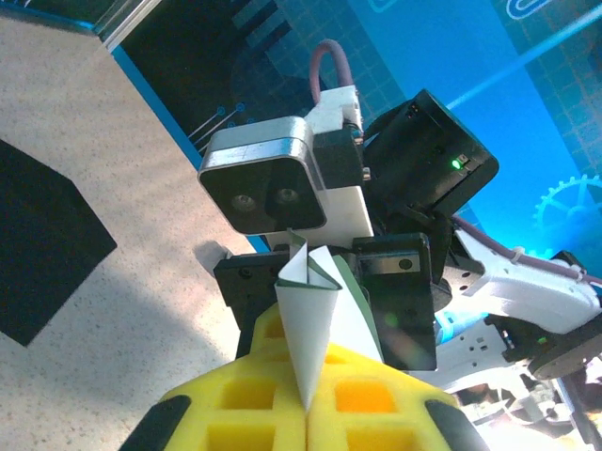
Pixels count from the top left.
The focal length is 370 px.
**Question:** How far away does the envelope at [38, 240] sit from the point where this was shot?
**Answer:** 38.2 centimetres

**Question:** Compare the depth of point [200, 329] and the folded letter at [315, 315]; which is closer to the camera?
**Answer:** The folded letter at [315, 315]

**Question:** If I'm looking through this camera, how far away is point [375, 363]?
**Answer:** 7.7 centimetres

**Question:** What's the extra depth of point [65, 169] beyond point [518, 281]?
**Answer:** 15.0 centimetres

**Question:** Has point [55, 41] got more than 30 centimetres of space between it and the camera?
**Answer:** Yes

**Question:** Distance from the envelope at [38, 240] to the folded letter at [315, 315]?
**Answer:** 42.3 centimetres

**Question:** How far is point [307, 330] from me, looking through this camera?
**Answer:** 6.5 centimetres

